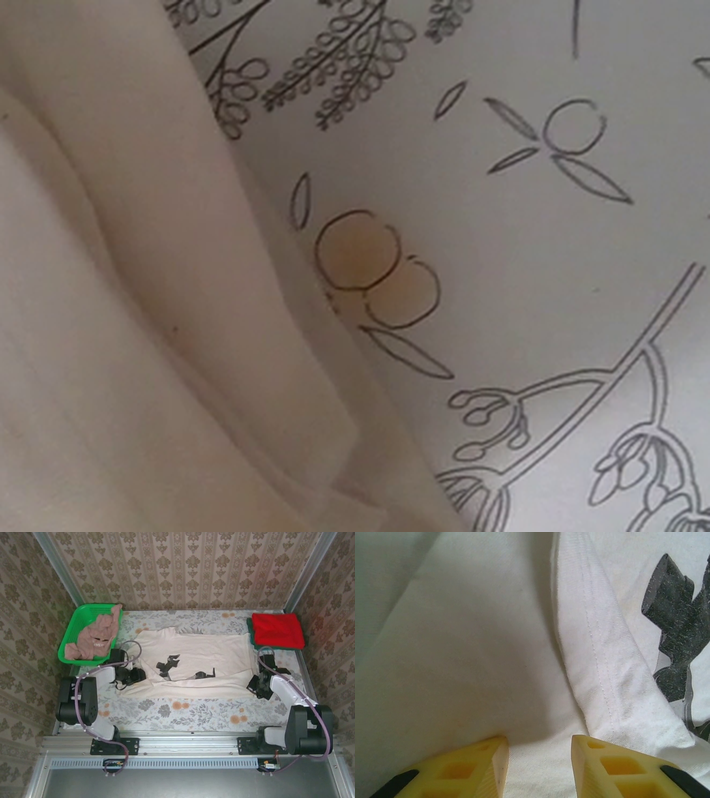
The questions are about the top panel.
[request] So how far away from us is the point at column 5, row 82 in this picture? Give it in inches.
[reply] 3.9 in
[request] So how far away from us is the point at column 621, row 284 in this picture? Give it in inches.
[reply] 4.3 in
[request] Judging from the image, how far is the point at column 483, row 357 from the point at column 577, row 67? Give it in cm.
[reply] 3.6 cm
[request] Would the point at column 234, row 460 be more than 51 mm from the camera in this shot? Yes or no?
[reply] yes
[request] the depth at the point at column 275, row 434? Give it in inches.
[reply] 4.1 in
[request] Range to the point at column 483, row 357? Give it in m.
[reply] 0.110 m
